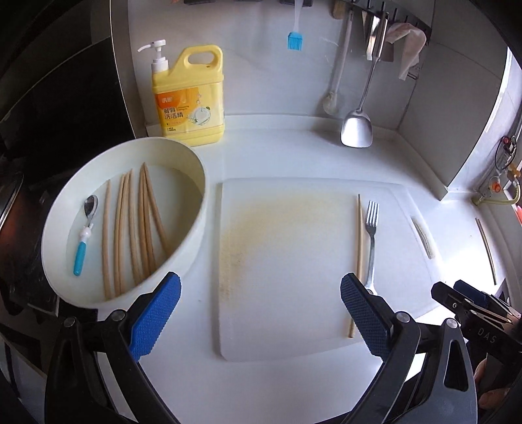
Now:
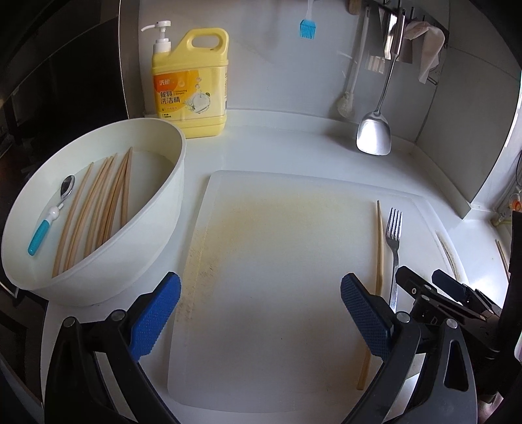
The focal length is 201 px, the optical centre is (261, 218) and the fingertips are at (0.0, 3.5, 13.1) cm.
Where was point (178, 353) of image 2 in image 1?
[225, 325]
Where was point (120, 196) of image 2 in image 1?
[150, 209]
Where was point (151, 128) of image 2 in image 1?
[161, 145]
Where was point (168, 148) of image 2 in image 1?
[182, 163]
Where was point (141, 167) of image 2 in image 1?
[160, 180]
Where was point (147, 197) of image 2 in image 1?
[175, 208]
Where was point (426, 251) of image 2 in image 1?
[401, 234]
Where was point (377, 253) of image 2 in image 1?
[358, 239]
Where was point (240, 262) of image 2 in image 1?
[259, 254]
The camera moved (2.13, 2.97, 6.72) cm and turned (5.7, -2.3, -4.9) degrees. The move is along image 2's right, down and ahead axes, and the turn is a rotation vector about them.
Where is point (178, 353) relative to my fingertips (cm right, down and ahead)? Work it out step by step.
Match in image 1: (225, 325)
Lens distortion: too large to triangulate
Estimated depth ~ 11.8 cm
Right of the camera ~ -6.3 cm
Down from the camera ~ 10.4 cm
Offset = (right, down, depth) - fingertips = (-6.3, 10.4, 11.8) - (0.0, 3.5, 13.1) = (-6.3, 6.9, -1.3) cm
If I closed now, would that point be between the fingertips? no
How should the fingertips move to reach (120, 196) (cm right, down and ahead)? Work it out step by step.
Match in image 1: (150, 209)
Lens distortion: too large to triangulate
Estimated depth ~ 20.3 cm
Right of the camera ~ -17.4 cm
Down from the camera ~ -2.7 cm
Offset = (right, down, depth) - fingertips = (-17.4, -2.7, 20.3) - (0.0, 3.5, 13.1) = (-17.4, -6.2, 7.2) cm
If I closed now, would that point be between the fingertips? no
